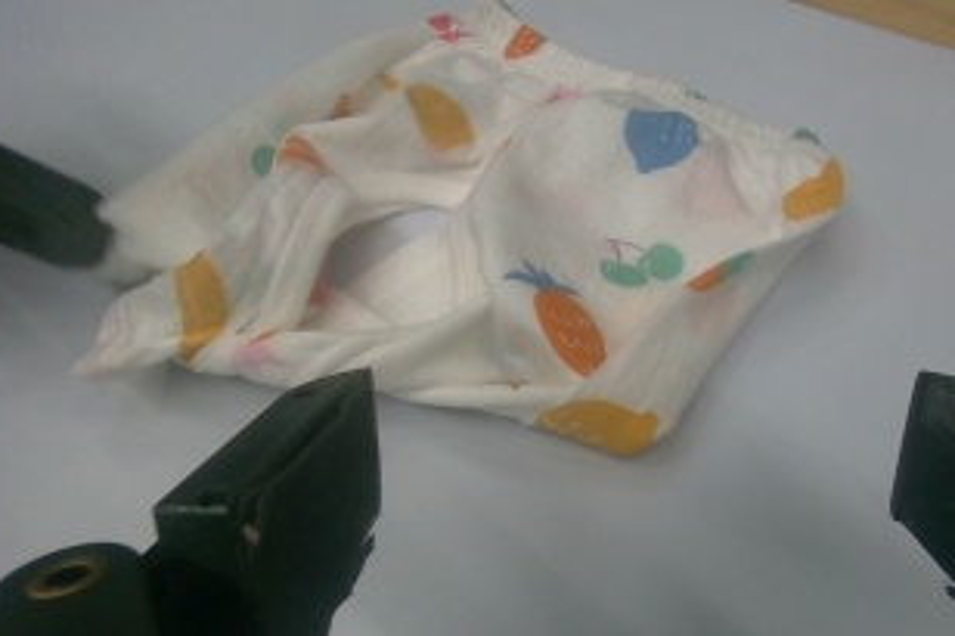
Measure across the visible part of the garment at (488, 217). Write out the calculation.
True size: about 21.9 cm
Endpoints: (166, 167), (785, 263)
Apparent size = sqrt((785 - 166)^2 + (263 - 167)^2) = 626 px
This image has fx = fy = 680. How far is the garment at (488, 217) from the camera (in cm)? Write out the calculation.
Depth = focal length * true size / apparent size = 680 * 21.9 / 626 = 23.8 cm
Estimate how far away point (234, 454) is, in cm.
7.1
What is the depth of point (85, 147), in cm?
30.2
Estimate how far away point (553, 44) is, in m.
0.30
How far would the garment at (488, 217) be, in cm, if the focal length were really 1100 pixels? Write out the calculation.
Depth = focal length * true size / apparent size = 1100 * 21.9 / 626 = 38.5 cm
